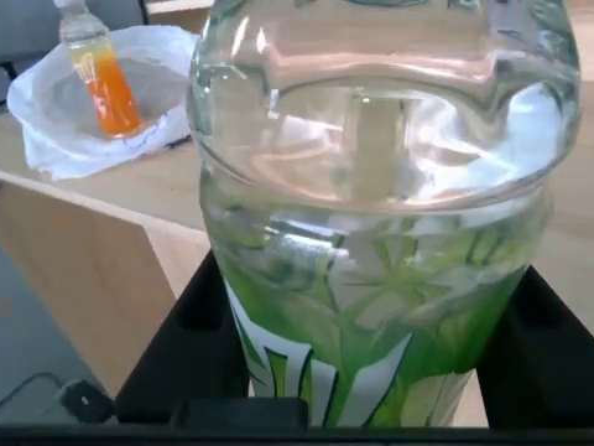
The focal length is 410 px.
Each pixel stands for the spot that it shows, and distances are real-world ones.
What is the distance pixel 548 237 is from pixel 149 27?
0.709 m

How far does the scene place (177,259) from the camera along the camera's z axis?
0.497 metres

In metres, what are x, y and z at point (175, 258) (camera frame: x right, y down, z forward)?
(-0.144, 0.042, 0.497)

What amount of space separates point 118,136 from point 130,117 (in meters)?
0.045

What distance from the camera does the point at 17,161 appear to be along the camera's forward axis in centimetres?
69.7

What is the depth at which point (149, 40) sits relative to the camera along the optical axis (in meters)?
0.735

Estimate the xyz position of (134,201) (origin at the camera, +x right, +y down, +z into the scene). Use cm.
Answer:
(-19.6, -2.6, 50.9)

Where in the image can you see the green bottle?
(380,236)

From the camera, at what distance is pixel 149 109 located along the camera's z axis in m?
0.733

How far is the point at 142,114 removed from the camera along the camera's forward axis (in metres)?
0.715

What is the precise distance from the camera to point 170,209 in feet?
1.549

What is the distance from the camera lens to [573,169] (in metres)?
0.374

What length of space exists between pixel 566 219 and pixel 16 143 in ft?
2.941

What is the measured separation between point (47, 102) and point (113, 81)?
0.349ft

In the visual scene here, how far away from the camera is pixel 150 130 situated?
0.617 meters
